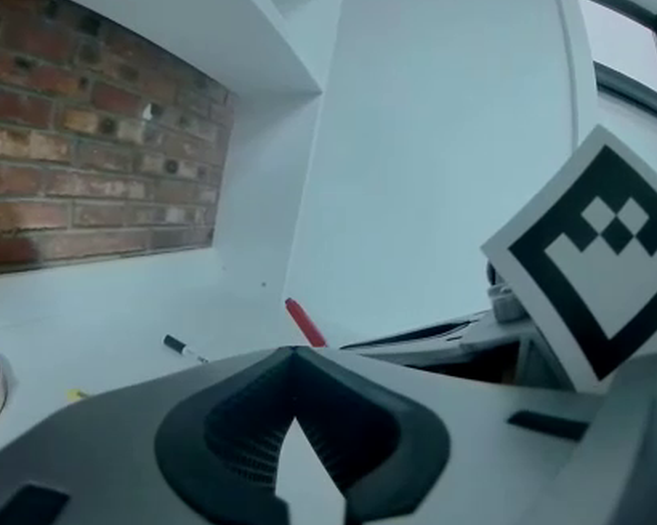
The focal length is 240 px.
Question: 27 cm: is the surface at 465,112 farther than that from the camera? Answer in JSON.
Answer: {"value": true}

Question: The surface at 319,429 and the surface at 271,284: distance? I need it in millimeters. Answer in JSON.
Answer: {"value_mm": 500}

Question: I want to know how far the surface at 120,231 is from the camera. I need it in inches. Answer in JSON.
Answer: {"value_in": 15.5}

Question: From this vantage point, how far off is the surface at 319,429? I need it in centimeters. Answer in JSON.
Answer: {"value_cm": 9.0}

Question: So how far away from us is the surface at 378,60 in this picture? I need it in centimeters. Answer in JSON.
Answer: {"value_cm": 42.0}

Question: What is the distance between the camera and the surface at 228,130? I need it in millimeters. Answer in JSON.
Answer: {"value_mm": 595}

